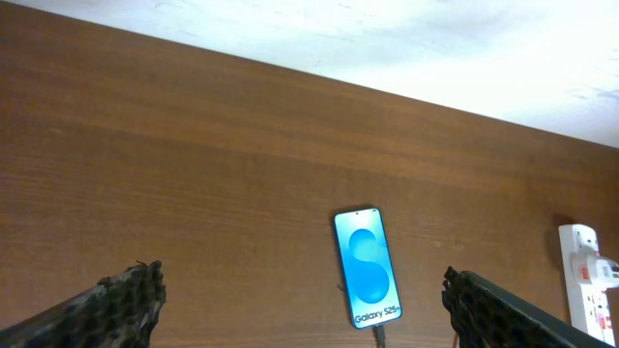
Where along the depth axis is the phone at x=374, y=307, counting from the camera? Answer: Estimated at 43.2 cm.
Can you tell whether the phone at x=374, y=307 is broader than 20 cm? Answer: no
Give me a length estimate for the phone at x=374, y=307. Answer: It's about 15.7 cm long.
